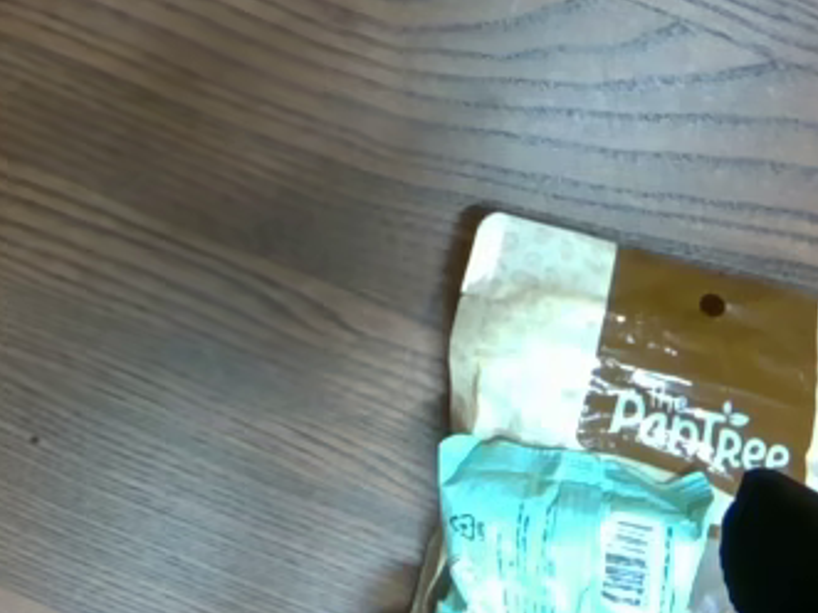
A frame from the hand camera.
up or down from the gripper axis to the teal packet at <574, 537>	down
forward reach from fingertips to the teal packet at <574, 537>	0.10 m
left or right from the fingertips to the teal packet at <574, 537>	right
